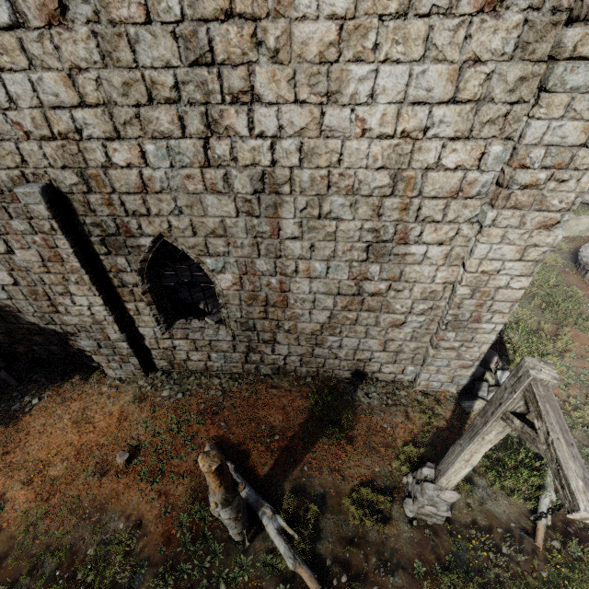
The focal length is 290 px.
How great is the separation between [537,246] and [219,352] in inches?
310

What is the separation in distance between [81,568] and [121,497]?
1227mm

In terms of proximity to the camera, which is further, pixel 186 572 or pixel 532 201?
pixel 186 572

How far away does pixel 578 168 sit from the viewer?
4.49 m

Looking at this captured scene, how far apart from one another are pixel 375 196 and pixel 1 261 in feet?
28.3

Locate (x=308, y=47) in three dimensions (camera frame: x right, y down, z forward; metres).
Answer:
(0.20, -3.40, 4.05)

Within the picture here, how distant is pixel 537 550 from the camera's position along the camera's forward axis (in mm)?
5738

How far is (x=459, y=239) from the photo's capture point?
5707 millimetres

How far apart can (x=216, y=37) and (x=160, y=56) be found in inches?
34.7

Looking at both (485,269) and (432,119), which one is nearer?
(432,119)

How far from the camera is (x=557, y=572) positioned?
5.42m

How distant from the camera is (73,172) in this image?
17.9ft

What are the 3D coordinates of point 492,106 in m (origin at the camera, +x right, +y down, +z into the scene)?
(2.90, -2.75, 4.30)

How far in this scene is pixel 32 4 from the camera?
13.0 feet

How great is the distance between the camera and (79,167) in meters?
5.40

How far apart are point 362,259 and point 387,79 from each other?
3.06 metres

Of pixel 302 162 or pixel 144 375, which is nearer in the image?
pixel 302 162

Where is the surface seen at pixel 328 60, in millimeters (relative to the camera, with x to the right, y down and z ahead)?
(470, -3278, 4121)

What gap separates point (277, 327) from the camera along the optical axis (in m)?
7.79

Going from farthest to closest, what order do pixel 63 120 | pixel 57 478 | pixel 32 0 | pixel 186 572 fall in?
pixel 57 478 > pixel 186 572 > pixel 63 120 > pixel 32 0

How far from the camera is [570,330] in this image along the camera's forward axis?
9828 mm

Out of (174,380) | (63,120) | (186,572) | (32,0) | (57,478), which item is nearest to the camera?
(32,0)

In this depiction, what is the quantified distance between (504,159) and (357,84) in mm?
2673
